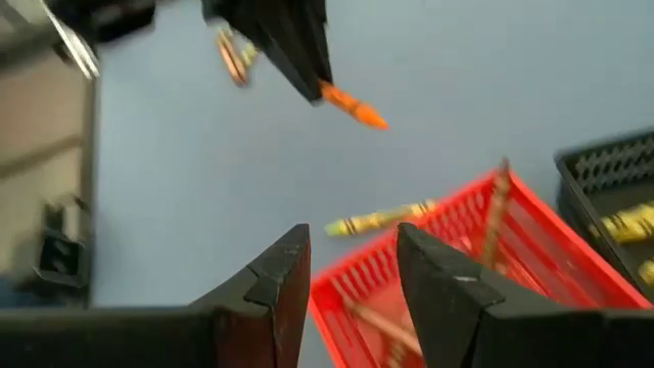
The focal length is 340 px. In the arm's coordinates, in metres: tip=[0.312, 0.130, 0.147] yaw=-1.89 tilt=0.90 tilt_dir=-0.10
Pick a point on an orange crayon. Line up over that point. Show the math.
Orange crayon: pixel (362, 111)
Going straight down, the gripper lands at: (397, 311)
Offset right in the picture ≈ 0.001 m
Offset up in the picture ≈ 0.074 m
Picture right, in the arm's axes = (cos(yaw), sin(yaw)) = (cos(-1.89), sin(-1.89)) = (-0.314, -0.949)
Picture up, in the arm's axes = (-sin(yaw), cos(yaw)) = (0.949, -0.314)
Move = offset right × picture right + offset up × picture up = 0.001 × (-0.314, -0.949) + 0.074 × (0.949, -0.314) = (0.070, -0.024) m
Target = tip + move = (0.312, 0.130) + (0.070, -0.024) = (0.382, 0.106) m
Length of the move = √(0.070² + (-0.024)²) = 0.074 m
Lined up already (within 0.02 m)? 0.074 ≥ 0.02, so no
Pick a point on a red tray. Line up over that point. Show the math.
Red tray: pixel (548, 260)
Going straight down, the gripper lands at: (397, 311)
Offset right in the picture ≈ 0.098 m
Offset up in the picture ≈ 0.023 m
Picture right, in the arm's axes = (cos(yaw), sin(yaw)) = (cos(-1.89), sin(-1.89)) = (-0.314, -0.949)
Picture up, in the arm's axes = (-sin(yaw), cos(yaw)) = (0.949, -0.314)
Move = offset right × picture right + offset up × picture up = 0.098 × (-0.314, -0.949) + 0.023 × (0.949, -0.314) = (-0.009, -0.100) m
Target = tip + move = (0.312, 0.130) + (-0.009, -0.100) = (0.303, 0.030) m
Length of the move = √((-0.009)² + (-0.100)²) = 0.100 m
Lined up already (within 0.02 m)? 0.100 ≥ 0.02, so no
